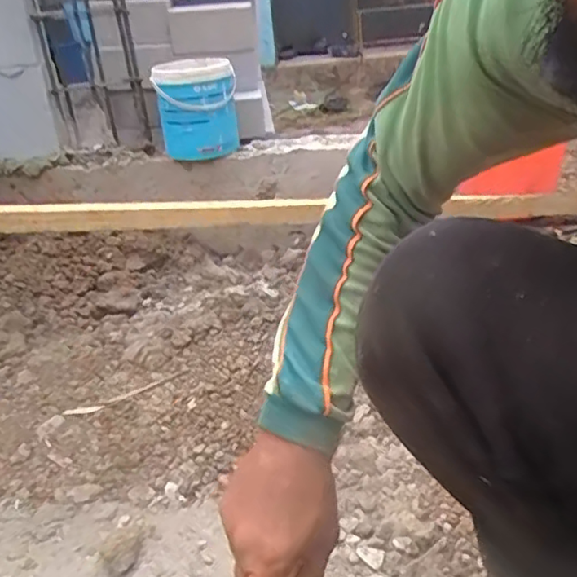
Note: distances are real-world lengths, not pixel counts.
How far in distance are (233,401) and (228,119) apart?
29.18 inches

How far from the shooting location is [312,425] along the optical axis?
470 mm

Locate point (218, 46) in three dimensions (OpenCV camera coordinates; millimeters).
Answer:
(-180, -625, 1593)

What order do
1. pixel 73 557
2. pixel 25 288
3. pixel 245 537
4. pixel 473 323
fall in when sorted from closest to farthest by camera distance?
pixel 473 323, pixel 245 537, pixel 73 557, pixel 25 288

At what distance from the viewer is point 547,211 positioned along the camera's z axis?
1.102 metres

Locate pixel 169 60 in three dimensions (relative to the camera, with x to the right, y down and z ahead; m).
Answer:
(-0.287, -0.547, 1.484)

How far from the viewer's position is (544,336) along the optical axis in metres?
0.305

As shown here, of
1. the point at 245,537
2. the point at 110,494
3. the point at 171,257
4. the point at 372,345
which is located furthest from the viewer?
the point at 171,257

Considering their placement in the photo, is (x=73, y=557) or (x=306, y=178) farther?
(x=306, y=178)

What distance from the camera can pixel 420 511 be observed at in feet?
2.387

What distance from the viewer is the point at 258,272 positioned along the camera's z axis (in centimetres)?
136.8

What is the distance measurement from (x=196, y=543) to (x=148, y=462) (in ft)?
0.540

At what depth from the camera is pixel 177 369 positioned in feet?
3.197

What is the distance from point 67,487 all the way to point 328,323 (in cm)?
51.8

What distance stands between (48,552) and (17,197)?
0.946 metres

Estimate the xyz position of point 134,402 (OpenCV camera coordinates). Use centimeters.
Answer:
(-23.0, 17.0, 92.6)

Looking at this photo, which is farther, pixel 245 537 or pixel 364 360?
pixel 245 537

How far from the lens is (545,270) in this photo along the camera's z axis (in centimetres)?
32.2

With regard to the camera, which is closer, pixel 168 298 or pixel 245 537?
pixel 245 537

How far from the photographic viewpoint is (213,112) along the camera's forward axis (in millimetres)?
1380

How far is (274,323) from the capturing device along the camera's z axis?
41.17 inches

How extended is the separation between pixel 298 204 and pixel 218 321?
0.239 metres

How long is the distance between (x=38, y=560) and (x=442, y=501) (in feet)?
1.556
